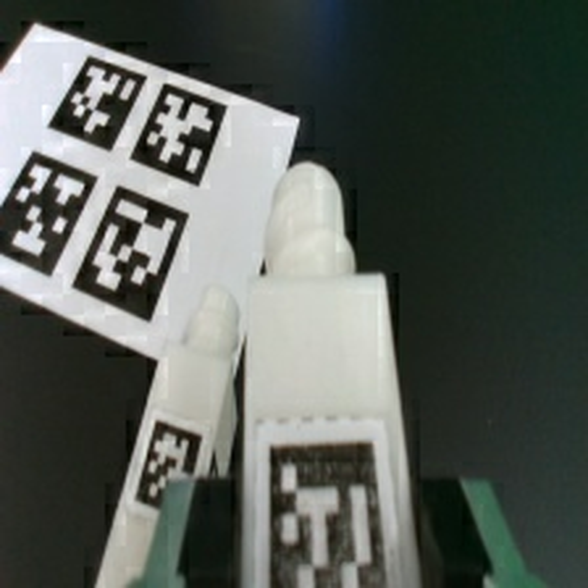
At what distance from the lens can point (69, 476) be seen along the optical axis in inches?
7.28

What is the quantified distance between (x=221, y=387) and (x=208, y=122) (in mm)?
138

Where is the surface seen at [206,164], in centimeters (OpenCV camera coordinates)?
(-5.8, -4.4, 26.0)

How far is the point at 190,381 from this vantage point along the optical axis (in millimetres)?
170

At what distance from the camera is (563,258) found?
24.2 cm

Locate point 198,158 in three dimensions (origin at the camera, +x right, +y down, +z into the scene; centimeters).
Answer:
(-6.3, -4.6, 26.2)

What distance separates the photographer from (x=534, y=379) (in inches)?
8.35

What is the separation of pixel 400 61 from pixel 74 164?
225mm

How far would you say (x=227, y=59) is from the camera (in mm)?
301

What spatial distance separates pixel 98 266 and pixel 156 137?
64mm

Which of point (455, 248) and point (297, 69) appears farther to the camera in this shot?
point (297, 69)

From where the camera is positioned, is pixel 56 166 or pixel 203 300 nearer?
pixel 203 300

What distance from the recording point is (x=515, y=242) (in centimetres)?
24.6

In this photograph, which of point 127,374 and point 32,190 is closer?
point 127,374

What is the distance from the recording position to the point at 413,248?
0.791ft

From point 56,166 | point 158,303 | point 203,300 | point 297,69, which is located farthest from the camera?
point 297,69

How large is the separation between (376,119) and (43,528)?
0.751 ft

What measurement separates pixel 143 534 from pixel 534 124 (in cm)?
28.1

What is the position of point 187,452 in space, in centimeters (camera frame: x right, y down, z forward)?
(-4.3, 3.5, 16.0)

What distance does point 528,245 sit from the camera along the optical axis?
245mm

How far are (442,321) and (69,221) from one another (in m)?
0.211

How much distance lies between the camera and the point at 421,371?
0.212m

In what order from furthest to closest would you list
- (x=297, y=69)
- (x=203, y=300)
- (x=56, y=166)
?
(x=297, y=69)
(x=56, y=166)
(x=203, y=300)
